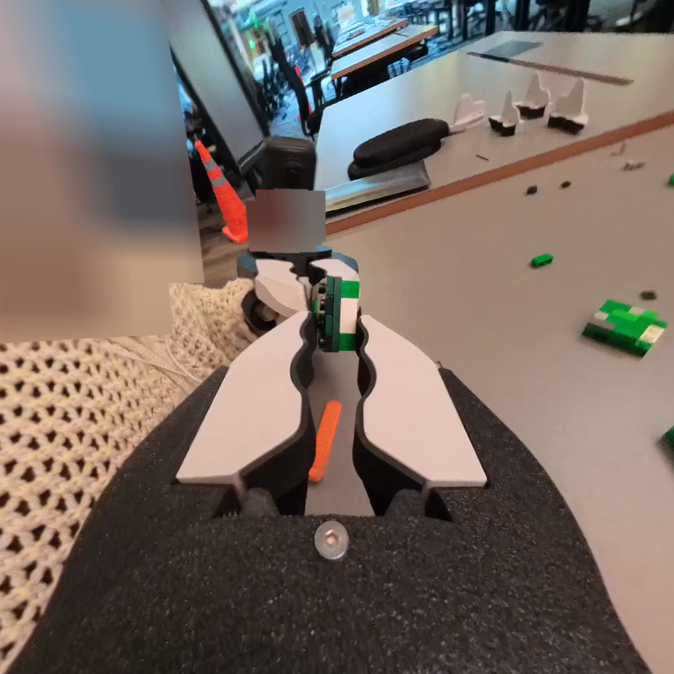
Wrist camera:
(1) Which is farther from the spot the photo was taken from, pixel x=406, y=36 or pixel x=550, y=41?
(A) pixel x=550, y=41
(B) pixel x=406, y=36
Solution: (B)
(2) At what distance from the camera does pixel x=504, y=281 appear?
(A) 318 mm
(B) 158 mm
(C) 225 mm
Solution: (A)
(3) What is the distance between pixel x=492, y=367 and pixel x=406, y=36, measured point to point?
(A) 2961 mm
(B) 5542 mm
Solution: (A)
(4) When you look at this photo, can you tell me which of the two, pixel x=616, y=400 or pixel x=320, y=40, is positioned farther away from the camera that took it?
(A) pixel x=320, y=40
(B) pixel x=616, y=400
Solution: (A)
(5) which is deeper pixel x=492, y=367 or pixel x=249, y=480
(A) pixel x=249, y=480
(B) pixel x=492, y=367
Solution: (B)
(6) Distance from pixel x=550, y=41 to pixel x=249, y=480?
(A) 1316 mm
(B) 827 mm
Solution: (A)
